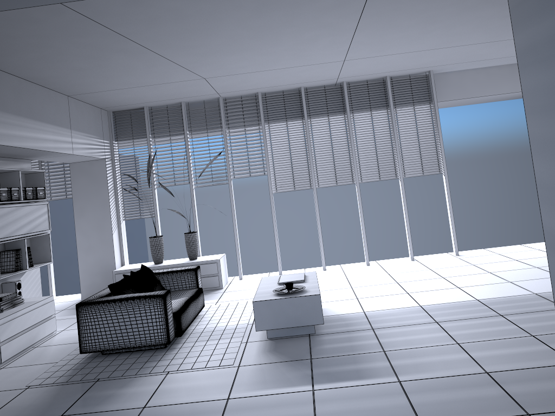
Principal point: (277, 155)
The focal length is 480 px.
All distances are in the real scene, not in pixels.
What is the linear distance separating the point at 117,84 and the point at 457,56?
16.1 ft

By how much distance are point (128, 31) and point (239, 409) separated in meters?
3.35

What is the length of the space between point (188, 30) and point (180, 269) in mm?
3034

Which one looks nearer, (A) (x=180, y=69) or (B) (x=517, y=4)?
(B) (x=517, y=4)

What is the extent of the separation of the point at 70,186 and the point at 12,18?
4.84m

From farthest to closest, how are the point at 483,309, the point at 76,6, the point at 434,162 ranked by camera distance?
the point at 434,162
the point at 483,309
the point at 76,6

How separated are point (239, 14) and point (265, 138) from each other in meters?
3.71

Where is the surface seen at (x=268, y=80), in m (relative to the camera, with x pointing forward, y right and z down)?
(7.24, -0.14, -1.13)

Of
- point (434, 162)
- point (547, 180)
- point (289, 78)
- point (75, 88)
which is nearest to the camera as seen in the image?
point (547, 180)

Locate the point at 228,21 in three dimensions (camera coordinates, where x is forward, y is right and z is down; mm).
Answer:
(4541, -461, -1270)

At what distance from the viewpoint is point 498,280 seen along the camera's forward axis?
229 inches

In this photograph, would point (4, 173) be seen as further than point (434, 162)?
No

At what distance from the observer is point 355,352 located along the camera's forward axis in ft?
13.0

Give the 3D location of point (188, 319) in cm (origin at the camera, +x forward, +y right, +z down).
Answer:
(504, -94, 174)

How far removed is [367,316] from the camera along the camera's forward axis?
497 centimetres

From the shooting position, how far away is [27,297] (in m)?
6.23

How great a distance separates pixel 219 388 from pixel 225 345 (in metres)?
0.97

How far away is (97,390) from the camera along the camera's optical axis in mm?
3803

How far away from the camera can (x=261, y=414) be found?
3.08 metres

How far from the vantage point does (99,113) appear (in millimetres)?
7781

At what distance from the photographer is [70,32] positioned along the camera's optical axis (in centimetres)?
434

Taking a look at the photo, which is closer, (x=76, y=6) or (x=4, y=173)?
(x=76, y=6)

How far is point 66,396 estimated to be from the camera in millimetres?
3757
